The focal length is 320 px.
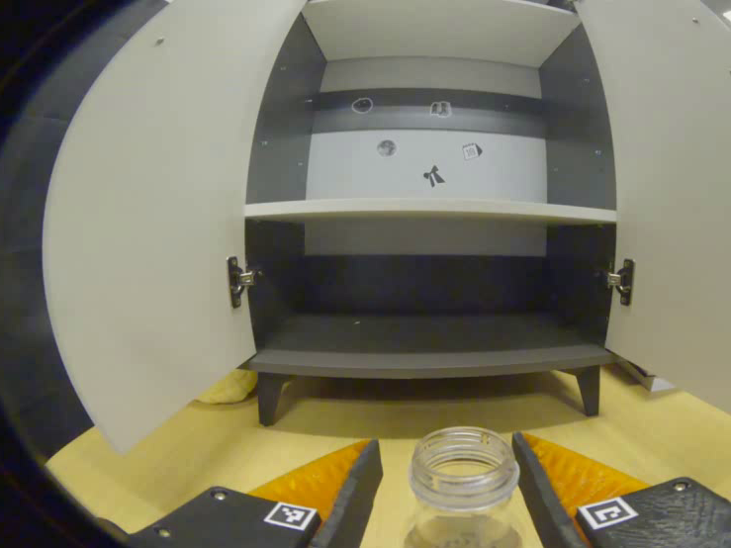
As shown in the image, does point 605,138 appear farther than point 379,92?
No

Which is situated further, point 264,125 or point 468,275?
point 468,275

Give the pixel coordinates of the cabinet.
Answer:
(427, 345)

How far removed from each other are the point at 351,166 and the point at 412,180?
0.408 feet

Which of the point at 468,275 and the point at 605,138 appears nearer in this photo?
the point at 605,138

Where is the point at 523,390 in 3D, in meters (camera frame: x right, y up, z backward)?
(0.275, -0.242, -0.482)

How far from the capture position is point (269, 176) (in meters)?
0.439

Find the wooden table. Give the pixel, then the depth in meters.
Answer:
[685,445], 0.209 meters

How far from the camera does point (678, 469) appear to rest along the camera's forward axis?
175mm

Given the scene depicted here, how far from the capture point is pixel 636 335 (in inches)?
10.70

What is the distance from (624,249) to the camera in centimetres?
29.9

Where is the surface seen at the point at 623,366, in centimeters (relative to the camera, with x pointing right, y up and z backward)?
(54.3, -23.3, -48.6)

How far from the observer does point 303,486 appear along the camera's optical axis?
0.328 feet

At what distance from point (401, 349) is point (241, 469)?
0.306 m

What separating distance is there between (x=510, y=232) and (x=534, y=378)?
1.085 ft

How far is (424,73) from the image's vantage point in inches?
21.52

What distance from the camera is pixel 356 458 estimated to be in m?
0.127

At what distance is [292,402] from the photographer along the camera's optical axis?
0.507 metres

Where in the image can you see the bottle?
[464, 513]

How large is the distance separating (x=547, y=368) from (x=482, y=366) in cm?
9.0
